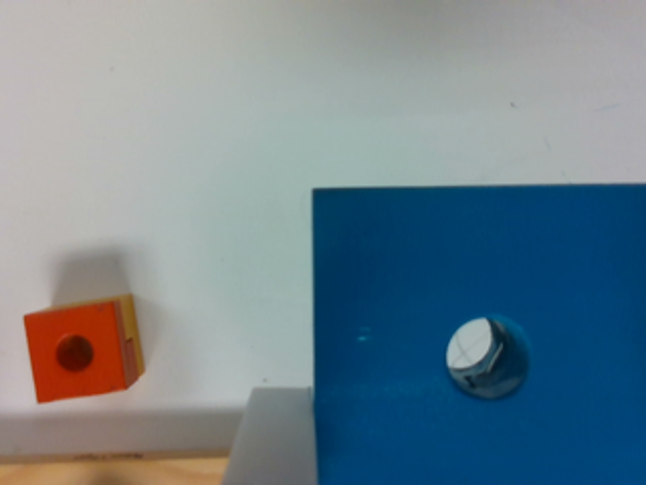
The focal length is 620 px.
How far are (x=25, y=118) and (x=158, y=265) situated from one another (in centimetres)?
9.5

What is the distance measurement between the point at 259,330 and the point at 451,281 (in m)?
0.210

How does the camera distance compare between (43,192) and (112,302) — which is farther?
(43,192)

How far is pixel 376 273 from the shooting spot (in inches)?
4.20

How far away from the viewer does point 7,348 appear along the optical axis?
0.997 ft

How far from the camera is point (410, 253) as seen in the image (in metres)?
0.106

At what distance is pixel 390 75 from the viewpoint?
30.5 cm

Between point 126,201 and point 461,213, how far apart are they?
0.231 meters

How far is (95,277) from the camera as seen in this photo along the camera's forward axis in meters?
0.304

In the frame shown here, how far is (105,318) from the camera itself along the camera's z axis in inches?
10.87

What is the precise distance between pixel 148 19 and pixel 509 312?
0.840ft

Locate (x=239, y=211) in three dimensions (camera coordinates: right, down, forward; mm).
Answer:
(-42, -15, 305)

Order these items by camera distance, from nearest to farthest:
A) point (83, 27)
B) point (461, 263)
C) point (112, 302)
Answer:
point (461, 263) → point (112, 302) → point (83, 27)

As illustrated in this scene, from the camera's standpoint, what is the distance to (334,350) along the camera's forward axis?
10.8 centimetres

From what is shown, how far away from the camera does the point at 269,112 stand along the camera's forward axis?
11.97 inches

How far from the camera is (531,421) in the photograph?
10.8 cm

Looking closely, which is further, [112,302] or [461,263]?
[112,302]

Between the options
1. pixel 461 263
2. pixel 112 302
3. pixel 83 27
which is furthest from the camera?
pixel 83 27

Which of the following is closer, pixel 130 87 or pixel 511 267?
pixel 511 267

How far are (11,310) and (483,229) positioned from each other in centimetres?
26.9

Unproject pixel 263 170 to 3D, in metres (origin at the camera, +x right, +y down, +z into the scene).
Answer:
(-0.030, -0.035, 0.305)

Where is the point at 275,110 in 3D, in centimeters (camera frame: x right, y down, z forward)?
(-2.4, -6.4, 30.4)

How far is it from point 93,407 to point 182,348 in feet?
0.169
